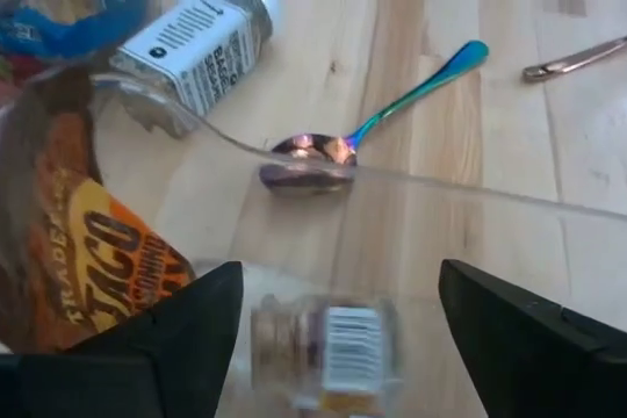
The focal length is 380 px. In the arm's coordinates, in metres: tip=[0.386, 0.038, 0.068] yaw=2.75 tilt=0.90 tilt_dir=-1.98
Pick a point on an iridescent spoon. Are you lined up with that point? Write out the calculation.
Iridescent spoon: at (292, 179)
Where the gripper would land if it went straight down: (333, 341)
Error right in the image ~ -0.022 m
Error up in the image ~ 0.086 m
Image right, in the arm's axes = (cos(yaw), sin(yaw)) = (cos(2.75), sin(2.75)) = (-0.924, 0.382)
Image up, in the arm's axes = (-sin(yaw), cos(yaw)) = (-0.382, -0.924)
Move = error right * image right + error up * image up = -0.022 * (-0.924, 0.382) + 0.086 * (-0.382, -0.924) = (-0.013, -0.088) m
Goal = tip + move = (0.386, 0.038) + (-0.013, -0.088) = (0.373, -0.050) m
Length of the move = sqrt((-0.013)**2 + (-0.088)**2) = 0.089 m
Lined up (within 0.02 m)? 0.089 >= 0.02, so no
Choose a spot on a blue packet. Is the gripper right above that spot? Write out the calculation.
Blue packet: at (30, 35)
Where the gripper would land if it went straight down: (333, 341)
Error right in the image ~ -0.159 m
Error up in the image ~ 0.141 m
Image right, in the arm's axes = (cos(yaw), sin(yaw)) = (cos(2.75), sin(2.75)) = (-0.924, 0.382)
Image up, in the arm's axes = (-sin(yaw), cos(yaw)) = (-0.382, -0.924)
Move = error right * image right + error up * image up = -0.159 * (-0.924, 0.382) + 0.141 * (-0.382, -0.924) = (0.093, -0.191) m
Goal = tip + move = (0.386, 0.038) + (0.093, -0.191) = (0.479, -0.153) m
Length of the move = sqrt(0.093**2 + (-0.191)**2) = 0.212 m
Lined up (within 0.02 m)? 0.212 >= 0.02, so no
